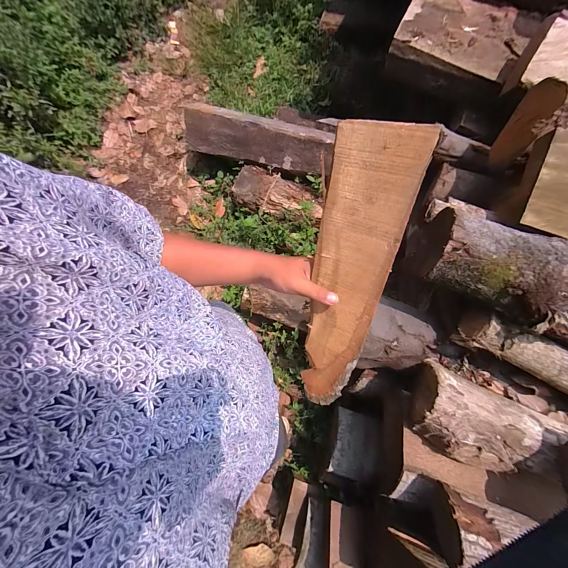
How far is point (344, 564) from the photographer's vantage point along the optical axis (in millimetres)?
764

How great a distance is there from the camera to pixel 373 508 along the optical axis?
83.6 centimetres

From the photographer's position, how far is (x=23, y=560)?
11.8 centimetres

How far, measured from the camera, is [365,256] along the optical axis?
0.330 metres

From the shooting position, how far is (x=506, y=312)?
1.813 feet

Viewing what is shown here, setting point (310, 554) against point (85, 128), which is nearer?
point (310, 554)

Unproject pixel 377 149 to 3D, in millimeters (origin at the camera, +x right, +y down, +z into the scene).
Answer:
(99, -143, 273)

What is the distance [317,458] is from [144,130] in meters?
2.061

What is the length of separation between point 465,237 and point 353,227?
34.9 cm

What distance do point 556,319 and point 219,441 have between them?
0.630 meters

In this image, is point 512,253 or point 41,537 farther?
point 512,253

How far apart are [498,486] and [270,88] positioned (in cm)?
215.5

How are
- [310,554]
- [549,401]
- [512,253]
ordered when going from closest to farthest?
[512,253] → [549,401] → [310,554]

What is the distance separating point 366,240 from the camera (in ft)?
1.052

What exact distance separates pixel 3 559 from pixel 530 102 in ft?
3.903

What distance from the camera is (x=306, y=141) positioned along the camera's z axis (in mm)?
1251

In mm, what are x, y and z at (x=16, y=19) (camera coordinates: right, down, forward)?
(-1425, -1409, 1369)

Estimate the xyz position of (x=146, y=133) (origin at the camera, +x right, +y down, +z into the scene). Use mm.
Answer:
(-864, -949, 1613)

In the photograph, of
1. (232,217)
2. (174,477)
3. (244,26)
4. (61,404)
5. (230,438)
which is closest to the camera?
(61,404)

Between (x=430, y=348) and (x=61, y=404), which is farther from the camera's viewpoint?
(x=430, y=348)

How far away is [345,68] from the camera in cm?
156.2

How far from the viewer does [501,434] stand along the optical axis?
1.820 ft

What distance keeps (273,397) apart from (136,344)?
0.285m
